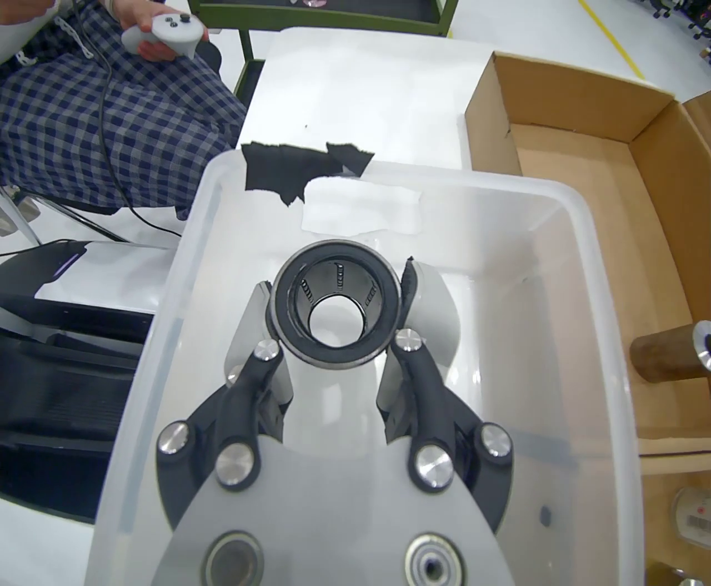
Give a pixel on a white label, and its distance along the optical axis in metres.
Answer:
(360, 205), 0.157 metres

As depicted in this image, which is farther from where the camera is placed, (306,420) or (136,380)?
(306,420)

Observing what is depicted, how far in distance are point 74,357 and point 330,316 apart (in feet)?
1.804

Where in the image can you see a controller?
[165,34]

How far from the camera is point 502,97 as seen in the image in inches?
8.09

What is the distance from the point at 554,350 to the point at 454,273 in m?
0.100

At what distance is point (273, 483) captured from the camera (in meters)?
0.055

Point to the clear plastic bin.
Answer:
(588, 233)

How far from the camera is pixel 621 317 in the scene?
207 millimetres

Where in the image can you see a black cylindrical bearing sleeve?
(338, 289)

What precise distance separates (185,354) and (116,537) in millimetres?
67

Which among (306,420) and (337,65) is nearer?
(306,420)

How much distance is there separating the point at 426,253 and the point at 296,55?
32.4 centimetres

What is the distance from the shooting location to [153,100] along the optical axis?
0.348 metres

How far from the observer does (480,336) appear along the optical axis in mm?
197

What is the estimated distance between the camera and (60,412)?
0.436m

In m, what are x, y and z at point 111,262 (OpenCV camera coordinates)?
(-0.425, -0.041, 0.476)

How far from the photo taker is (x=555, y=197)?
0.430ft

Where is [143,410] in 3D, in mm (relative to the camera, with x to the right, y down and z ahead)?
(-72, 46, 94)

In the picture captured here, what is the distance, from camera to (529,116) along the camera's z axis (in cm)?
27.4

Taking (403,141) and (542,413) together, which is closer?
(542,413)
